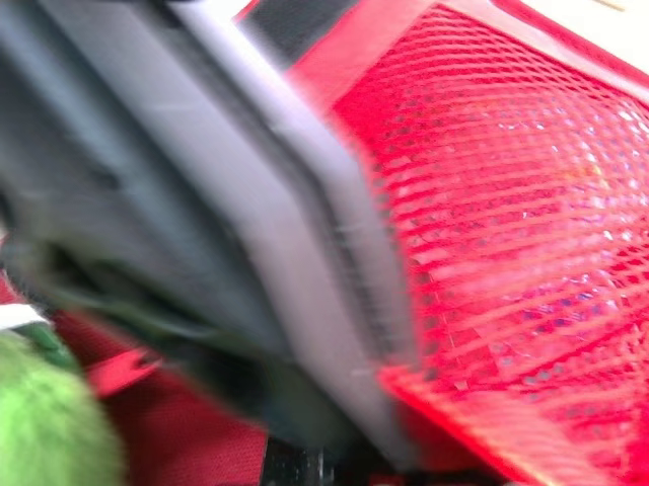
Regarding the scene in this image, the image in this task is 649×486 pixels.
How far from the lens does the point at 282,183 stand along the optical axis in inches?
2.34

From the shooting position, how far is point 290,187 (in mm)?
60

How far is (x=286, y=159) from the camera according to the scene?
61 millimetres

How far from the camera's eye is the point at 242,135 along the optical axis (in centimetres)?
5.9

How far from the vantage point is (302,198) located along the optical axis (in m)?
0.060
